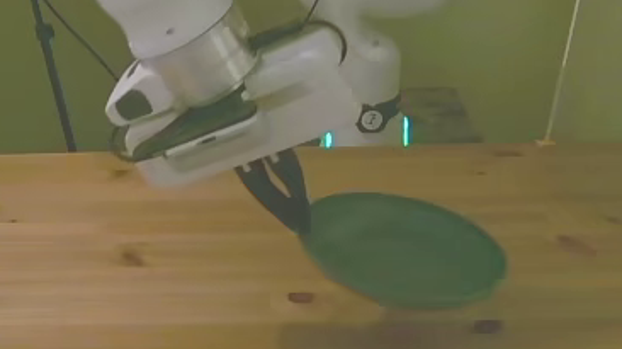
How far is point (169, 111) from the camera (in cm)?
52.4
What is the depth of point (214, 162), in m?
0.563
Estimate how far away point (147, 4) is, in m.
0.450
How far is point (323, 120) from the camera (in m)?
0.523
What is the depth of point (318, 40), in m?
0.494
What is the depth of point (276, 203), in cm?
59.5
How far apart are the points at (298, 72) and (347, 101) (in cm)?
4.5
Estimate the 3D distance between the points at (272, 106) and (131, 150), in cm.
12.9
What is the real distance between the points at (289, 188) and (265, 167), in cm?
3.0
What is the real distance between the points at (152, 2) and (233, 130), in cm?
12.9
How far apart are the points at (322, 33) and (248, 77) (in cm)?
6.5
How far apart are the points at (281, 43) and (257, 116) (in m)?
0.062
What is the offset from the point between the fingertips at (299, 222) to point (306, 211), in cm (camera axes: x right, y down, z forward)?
0.6, -1.0, -1.0
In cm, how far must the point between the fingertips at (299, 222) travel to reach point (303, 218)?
1.9
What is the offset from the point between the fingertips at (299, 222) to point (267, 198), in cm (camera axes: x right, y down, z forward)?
-3.0, -2.2, -2.9
